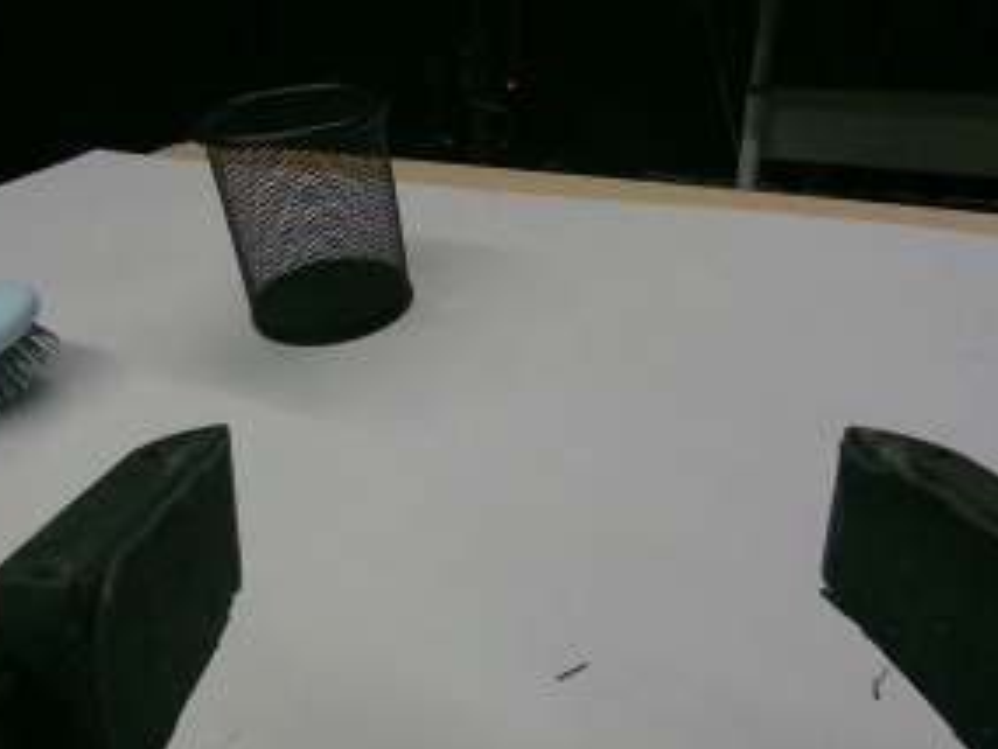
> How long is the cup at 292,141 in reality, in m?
~0.125 m.
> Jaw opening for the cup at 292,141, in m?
~0.075 m.
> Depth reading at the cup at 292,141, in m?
~0.303 m.
